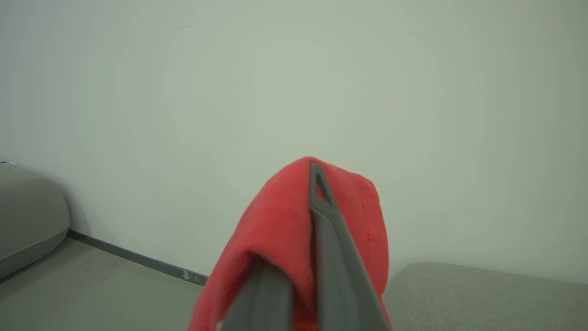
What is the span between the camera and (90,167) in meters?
0.849

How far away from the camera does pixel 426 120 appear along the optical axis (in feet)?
1.521

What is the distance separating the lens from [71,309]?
687mm

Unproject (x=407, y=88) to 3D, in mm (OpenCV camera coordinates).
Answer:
(232, -152, 461)

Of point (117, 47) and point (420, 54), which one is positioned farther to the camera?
point (117, 47)

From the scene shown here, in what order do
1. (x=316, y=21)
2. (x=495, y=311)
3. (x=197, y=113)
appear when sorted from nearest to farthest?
(x=495, y=311) < (x=316, y=21) < (x=197, y=113)

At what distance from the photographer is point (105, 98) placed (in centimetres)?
74.3

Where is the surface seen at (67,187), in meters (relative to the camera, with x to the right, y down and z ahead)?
(-0.956, 0.105, 0.927)

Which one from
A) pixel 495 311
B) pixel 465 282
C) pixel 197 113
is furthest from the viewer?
pixel 197 113

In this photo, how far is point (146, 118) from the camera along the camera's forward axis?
70.8 centimetres

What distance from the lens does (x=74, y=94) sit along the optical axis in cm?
78.3

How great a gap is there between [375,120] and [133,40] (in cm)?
70.9

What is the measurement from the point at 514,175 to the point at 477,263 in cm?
21.2

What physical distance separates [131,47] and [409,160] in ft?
2.689

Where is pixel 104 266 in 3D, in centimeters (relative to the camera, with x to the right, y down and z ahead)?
(-75.5, 41.8, 87.9)

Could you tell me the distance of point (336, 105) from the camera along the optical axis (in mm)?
516

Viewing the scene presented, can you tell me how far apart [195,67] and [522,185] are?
798 millimetres

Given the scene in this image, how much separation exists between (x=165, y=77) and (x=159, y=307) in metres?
0.726

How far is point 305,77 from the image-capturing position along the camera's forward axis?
523mm

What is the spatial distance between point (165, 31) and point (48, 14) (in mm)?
522

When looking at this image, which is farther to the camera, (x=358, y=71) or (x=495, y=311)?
(x=358, y=71)

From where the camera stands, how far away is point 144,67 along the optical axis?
658mm

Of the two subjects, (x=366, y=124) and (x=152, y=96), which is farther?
(x=152, y=96)
